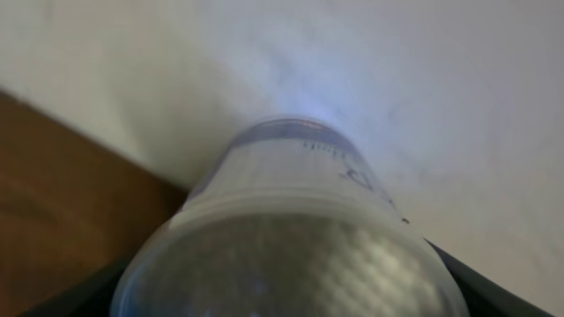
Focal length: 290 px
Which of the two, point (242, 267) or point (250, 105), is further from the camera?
point (250, 105)
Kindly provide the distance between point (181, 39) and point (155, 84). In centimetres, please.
3.8 centimetres
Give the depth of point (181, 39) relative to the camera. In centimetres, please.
15.8 centimetres
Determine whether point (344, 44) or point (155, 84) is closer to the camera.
point (344, 44)
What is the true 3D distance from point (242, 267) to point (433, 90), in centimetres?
14.5 centimetres
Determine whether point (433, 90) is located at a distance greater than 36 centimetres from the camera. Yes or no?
no
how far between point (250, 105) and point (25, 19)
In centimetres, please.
13.8 centimetres
